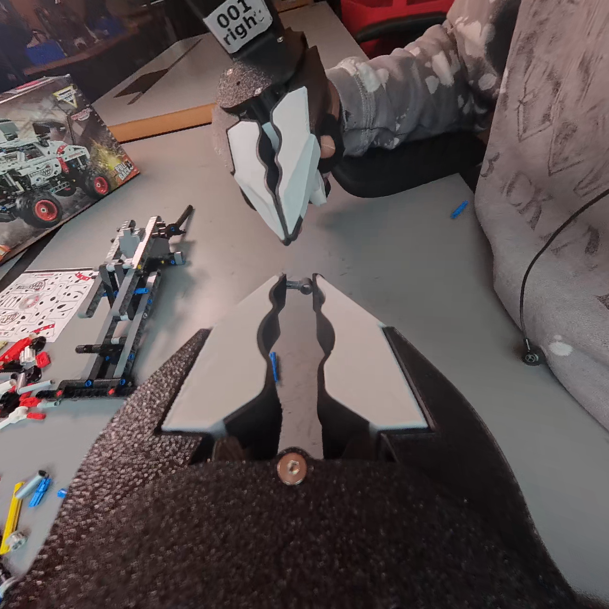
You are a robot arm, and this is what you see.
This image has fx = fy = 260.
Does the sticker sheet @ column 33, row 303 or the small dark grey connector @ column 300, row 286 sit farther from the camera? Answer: sticker sheet
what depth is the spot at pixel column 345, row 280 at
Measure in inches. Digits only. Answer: 9.6
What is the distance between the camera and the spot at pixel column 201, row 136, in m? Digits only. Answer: 0.531
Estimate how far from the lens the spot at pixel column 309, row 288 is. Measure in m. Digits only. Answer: 0.148
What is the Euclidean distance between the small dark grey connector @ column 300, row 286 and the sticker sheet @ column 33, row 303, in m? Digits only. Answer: 0.356
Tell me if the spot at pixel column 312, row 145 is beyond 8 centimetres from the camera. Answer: Yes
